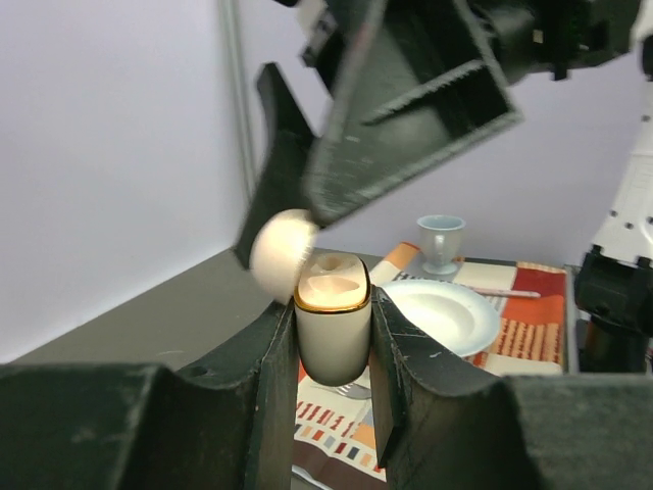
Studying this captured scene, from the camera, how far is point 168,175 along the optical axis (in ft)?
2.691

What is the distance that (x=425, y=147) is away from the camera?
133mm

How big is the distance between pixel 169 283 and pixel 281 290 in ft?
2.479

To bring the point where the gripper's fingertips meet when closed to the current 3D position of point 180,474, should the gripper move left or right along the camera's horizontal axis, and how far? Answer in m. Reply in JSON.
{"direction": "left", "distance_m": 0.017}

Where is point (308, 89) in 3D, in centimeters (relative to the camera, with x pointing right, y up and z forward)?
(-5.1, 34.2, 86.9)

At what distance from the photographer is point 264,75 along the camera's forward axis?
22.9 centimetres

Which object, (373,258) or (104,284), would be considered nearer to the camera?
(104,284)

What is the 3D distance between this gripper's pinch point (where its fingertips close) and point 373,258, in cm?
71.3

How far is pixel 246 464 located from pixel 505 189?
0.773 metres

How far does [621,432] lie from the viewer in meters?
0.031

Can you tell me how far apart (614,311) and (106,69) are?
82.4 centimetres

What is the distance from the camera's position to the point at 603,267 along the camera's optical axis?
0.427m

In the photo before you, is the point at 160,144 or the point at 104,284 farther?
the point at 160,144

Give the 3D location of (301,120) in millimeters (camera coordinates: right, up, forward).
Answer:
(-17, 71, 226)

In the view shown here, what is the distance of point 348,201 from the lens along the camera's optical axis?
118 millimetres

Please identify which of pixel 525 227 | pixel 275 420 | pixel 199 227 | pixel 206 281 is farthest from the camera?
pixel 199 227

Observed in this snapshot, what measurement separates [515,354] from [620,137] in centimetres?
41.3

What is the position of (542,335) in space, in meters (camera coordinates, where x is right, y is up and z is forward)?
(0.292, -0.124, 0.549)

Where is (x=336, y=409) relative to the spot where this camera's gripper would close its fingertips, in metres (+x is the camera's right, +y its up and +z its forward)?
(0.004, -0.165, 0.298)

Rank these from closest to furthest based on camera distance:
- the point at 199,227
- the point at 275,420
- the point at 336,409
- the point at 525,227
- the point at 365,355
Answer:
the point at 275,420 < the point at 365,355 < the point at 336,409 < the point at 525,227 < the point at 199,227

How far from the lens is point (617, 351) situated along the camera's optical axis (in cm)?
44.8

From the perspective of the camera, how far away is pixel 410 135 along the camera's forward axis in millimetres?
132

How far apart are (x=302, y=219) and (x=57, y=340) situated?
680 millimetres

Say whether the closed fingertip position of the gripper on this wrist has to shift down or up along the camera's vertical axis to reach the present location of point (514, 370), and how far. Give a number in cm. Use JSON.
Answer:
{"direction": "down", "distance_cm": 13.4}

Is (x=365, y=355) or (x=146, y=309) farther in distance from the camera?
(x=146, y=309)

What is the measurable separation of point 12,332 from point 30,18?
46.3cm

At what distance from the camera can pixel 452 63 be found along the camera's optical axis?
0.142 m
